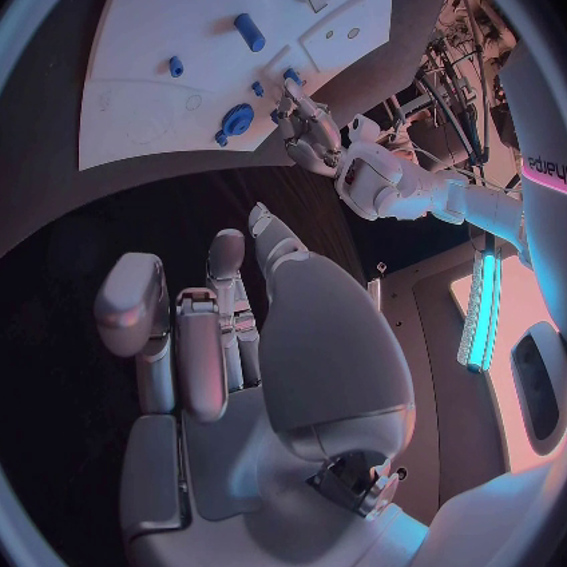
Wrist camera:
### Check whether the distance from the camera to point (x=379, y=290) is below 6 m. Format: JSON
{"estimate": true}

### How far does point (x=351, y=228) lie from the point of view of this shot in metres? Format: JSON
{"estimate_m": 2.52}

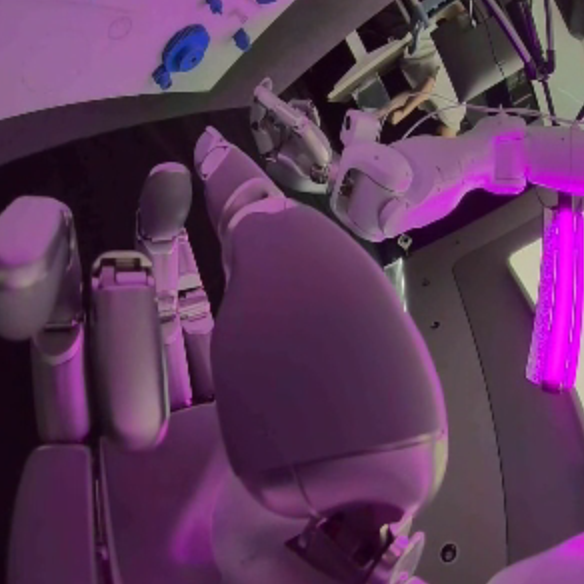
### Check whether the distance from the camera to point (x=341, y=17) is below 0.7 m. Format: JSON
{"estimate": true}

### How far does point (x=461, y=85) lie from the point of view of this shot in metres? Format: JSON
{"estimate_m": 1.16}

